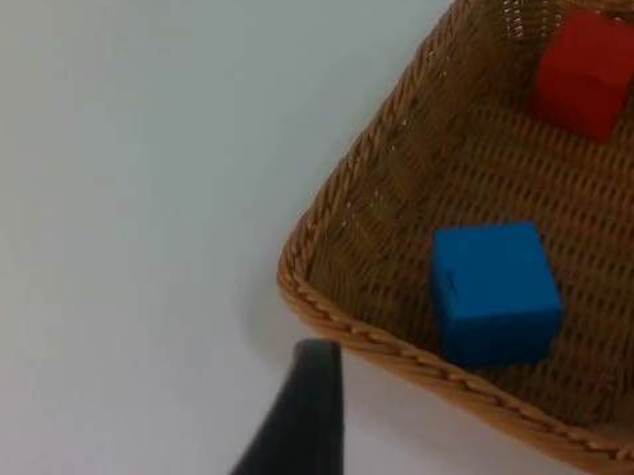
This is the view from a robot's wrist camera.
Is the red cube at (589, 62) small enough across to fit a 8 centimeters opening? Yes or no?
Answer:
yes
